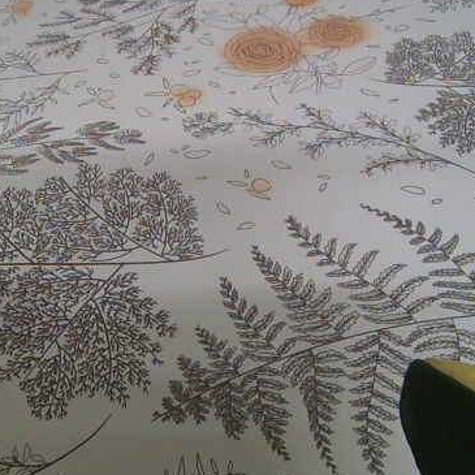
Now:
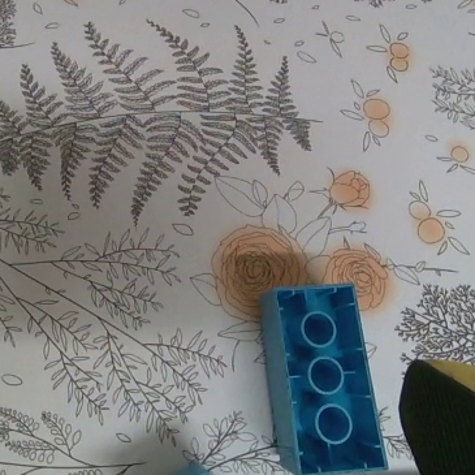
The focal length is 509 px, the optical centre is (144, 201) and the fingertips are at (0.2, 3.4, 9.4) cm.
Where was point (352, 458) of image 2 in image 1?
out of view
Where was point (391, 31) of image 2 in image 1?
out of view
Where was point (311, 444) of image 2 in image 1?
out of view
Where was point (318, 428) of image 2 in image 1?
out of view
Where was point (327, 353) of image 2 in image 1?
out of view
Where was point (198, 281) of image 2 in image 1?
out of view
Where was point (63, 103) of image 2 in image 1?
[285, 323]
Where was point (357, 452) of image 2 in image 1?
out of view
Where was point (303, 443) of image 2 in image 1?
out of view
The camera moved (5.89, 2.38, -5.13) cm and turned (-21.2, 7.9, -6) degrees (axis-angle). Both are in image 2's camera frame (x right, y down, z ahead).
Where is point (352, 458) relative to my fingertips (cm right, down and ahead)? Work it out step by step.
Match in image 1: out of view, so can't triangulate
Depth ≈ 17.3 cm
Right of the camera ≈ 7.1 cm
Down from the camera ≈ 8.9 cm
Offset = (right, down, depth) - fingertips = (7.1, 8.9, 17.3) - (0.2, 3.4, 9.4) = (6.9, 5.5, 7.9) cm
Would the fingertips close on that exact spot? no
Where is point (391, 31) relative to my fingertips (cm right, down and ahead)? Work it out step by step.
Match in image 1: out of view, so can't triangulate
Depth ≈ 25.3 cm
Right of the camera = (x - centre x) × depth / focal length = (391 - 144) × 25.3 / 509 = 12.3 cm
Down from the camera = (y - centre y) × depth / focal length = (31 - 201) × 25.3 / 509 = -8.4 cm
Offset = (right, down, depth) - fingertips = (12.3, -8.4, 25.3) - (0.2, 3.4, 9.4) = (12.1, -11.8, 15.9) cm
Would the fingertips close on that exact spot? no
